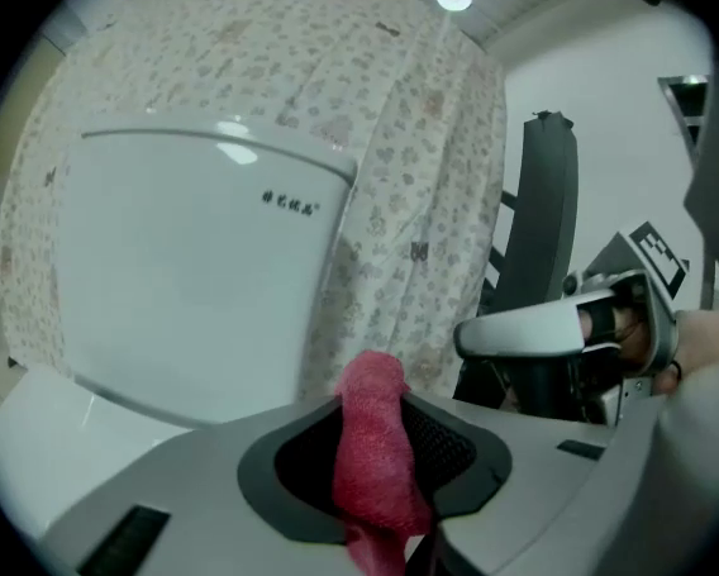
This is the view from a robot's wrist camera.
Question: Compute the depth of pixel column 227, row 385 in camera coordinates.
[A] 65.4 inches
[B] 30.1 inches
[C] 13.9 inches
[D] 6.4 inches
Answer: [D]

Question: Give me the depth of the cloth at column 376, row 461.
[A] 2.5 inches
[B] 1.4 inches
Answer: [A]

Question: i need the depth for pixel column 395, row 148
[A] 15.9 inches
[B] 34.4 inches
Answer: [A]

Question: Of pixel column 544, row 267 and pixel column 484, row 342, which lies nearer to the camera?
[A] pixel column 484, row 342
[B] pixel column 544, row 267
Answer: [A]

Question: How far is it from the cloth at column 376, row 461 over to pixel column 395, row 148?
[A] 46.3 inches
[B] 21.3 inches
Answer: [B]

